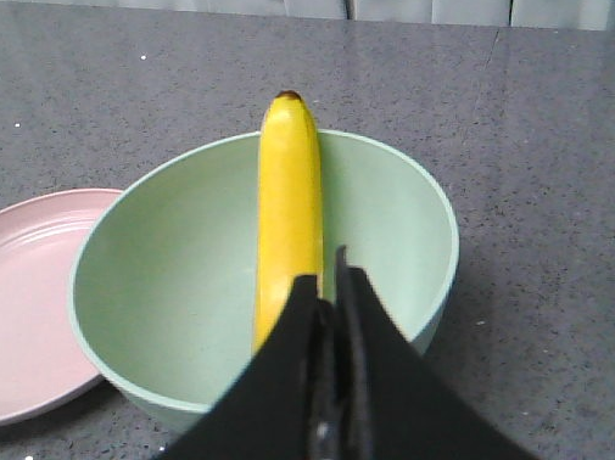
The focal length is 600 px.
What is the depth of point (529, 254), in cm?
41.3
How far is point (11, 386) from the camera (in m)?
0.36
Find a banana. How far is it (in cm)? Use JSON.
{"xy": [289, 206], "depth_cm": 34.9}
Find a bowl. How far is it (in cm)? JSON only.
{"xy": [155, 279], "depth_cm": 36.5}
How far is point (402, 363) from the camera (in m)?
0.08
